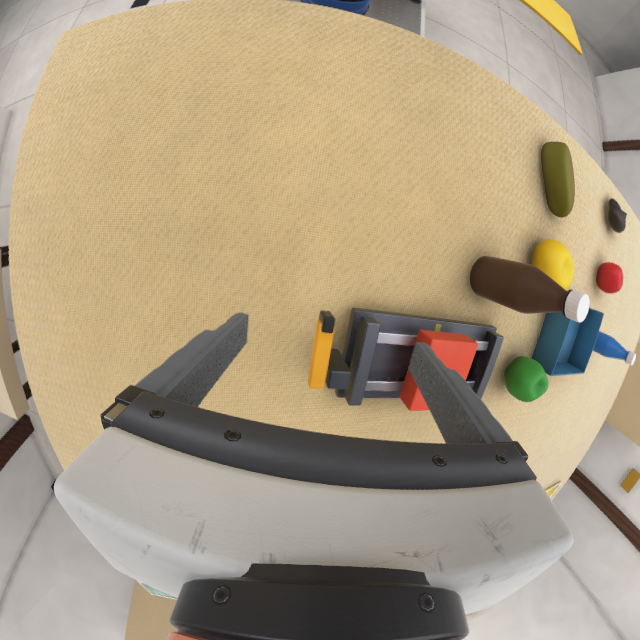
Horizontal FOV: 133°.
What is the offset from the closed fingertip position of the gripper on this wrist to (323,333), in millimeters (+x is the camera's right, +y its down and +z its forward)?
(-6, -6, 22)

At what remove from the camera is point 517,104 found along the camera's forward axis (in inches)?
9.89

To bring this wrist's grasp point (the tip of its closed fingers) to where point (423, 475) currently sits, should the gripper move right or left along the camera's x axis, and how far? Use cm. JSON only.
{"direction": "right", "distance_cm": 1.9}

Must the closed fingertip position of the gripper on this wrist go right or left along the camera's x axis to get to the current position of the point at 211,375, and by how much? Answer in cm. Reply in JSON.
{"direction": "left", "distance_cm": 6.8}

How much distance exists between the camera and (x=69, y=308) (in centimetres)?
24.6

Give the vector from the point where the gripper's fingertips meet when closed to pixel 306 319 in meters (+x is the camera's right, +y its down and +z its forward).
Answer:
(-0.023, -0.018, 0.095)

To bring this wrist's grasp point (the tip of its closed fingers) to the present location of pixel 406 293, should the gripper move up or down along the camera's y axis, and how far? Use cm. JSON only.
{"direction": "up", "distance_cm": 4.9}

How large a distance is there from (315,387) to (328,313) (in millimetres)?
68

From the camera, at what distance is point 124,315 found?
0.868ft

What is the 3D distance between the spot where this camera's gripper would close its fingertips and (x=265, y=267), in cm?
12.0

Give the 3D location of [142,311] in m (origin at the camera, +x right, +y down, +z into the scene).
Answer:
(-0.200, -0.010, 0.268)

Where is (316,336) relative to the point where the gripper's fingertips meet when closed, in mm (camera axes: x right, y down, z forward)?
(-11, -3, 27)

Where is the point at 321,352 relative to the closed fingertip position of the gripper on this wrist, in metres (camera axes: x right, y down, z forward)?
(-0.007, 0.010, 0.027)

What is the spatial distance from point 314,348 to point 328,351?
0.041 ft

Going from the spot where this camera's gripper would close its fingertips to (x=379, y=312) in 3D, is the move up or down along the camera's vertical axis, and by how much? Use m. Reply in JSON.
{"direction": "up", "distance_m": 0.026}

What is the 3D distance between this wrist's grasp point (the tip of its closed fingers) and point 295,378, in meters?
0.132

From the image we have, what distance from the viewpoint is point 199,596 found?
2.6 centimetres

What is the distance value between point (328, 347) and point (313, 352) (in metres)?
0.015

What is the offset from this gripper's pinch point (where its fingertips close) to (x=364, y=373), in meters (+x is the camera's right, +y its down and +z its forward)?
(0.039, 0.040, 0.082)

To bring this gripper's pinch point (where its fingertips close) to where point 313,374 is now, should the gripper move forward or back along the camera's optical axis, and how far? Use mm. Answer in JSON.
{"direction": "forward", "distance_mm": 33}
